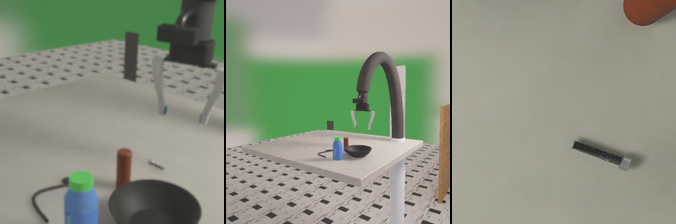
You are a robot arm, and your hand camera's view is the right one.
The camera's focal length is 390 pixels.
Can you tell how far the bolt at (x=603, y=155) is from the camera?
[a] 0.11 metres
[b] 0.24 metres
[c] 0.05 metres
b
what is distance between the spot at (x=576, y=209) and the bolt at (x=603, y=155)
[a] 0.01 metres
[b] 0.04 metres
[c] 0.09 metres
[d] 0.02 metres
b
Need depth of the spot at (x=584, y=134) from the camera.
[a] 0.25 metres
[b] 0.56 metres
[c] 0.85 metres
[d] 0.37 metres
a
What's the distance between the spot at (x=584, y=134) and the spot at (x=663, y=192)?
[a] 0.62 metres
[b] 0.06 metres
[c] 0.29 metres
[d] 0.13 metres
b
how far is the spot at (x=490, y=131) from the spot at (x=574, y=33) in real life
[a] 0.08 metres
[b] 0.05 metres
a
